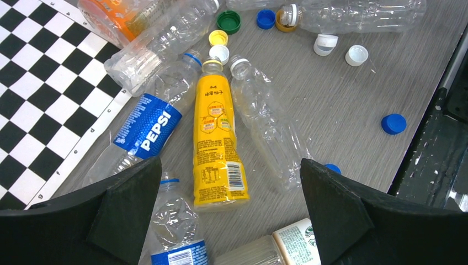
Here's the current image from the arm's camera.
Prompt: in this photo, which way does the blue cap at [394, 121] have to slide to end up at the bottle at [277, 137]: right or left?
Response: left

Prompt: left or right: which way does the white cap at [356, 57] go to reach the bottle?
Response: left

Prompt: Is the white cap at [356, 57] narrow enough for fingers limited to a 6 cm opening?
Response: yep

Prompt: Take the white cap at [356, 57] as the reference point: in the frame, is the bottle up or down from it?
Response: down

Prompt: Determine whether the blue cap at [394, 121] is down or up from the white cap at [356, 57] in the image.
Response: down

